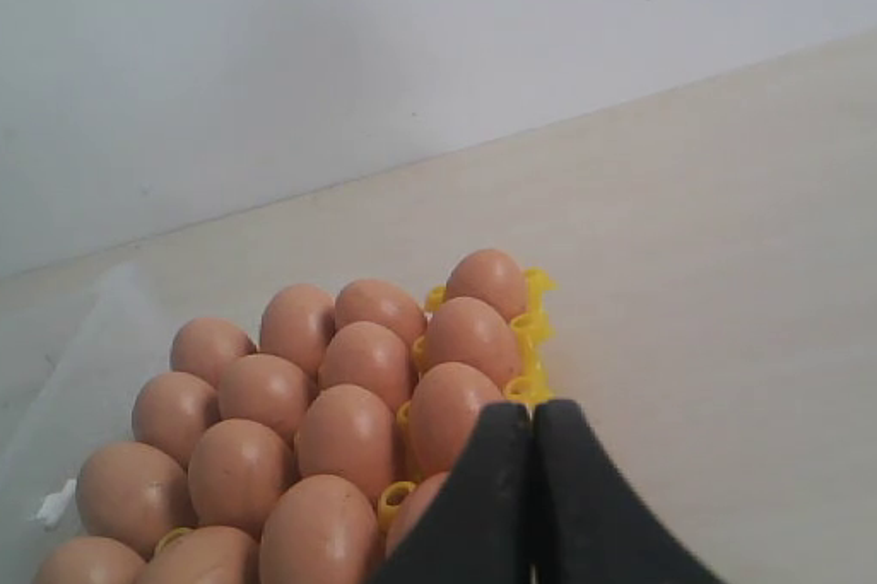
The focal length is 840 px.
Prompt: Find the true width of the brown egg seen at (132, 485). (Unit: cm) A rough figure will do. Digits only.
Response: 5

Prompt: From the camera, how far is the brown egg seen at (132, 485)? (Unit: cm) A rough figure will do. Digits only.
Response: 35

